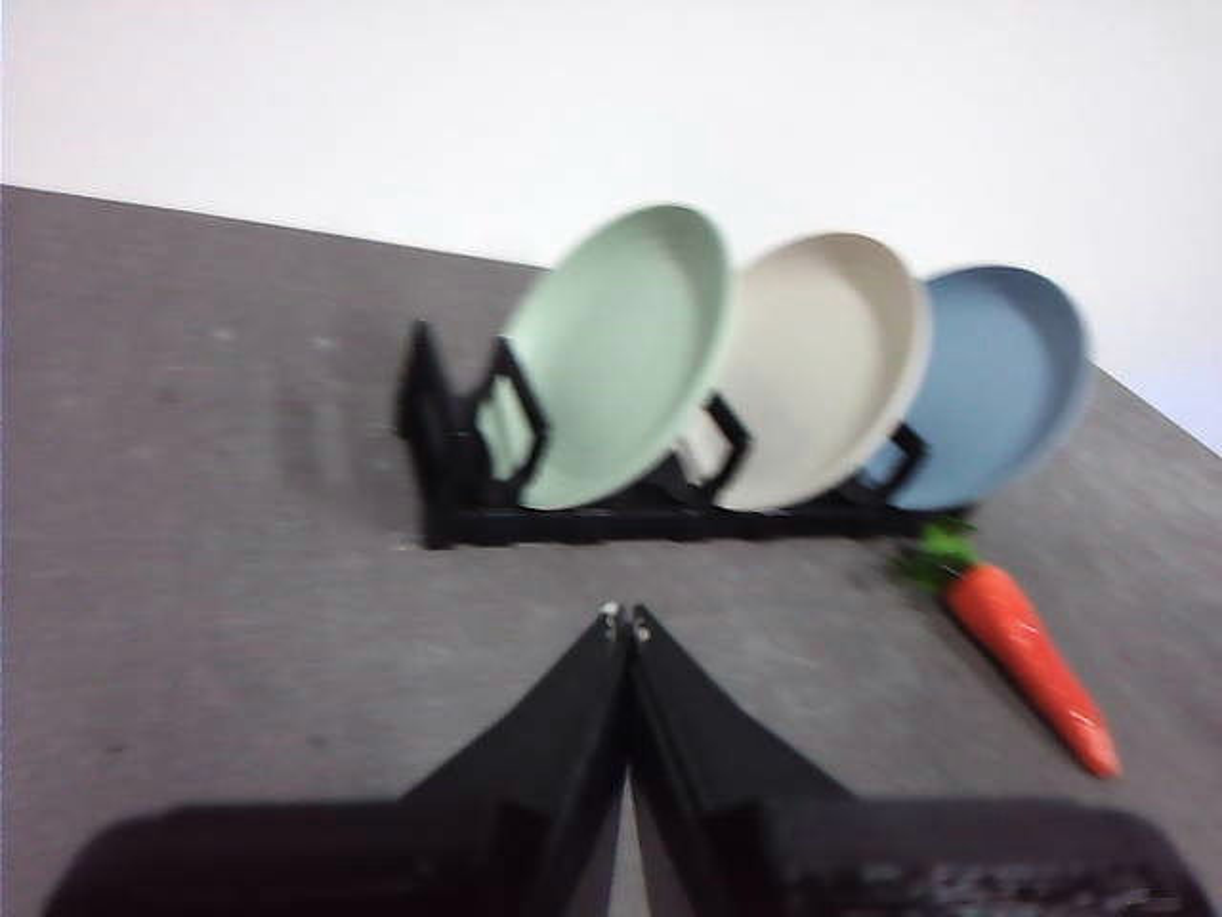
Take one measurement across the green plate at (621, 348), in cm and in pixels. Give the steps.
Physical size ≈ 18.8 cm
Edge pixels: (517, 486), (705, 219)
Apparent size = √((705 - 517)² + (486 - 219)²) = 327 px
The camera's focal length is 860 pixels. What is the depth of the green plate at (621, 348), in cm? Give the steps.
Distance = focal length × physical size / apparent size = 860 × 18.8 / 327 = 49.4 cm
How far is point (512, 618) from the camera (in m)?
0.447
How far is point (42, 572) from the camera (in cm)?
38.4
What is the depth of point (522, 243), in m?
0.840
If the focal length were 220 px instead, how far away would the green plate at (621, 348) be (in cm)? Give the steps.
Distance = focal length × physical size / apparent size = 220 × 18.8 / 327 = 12.6 cm
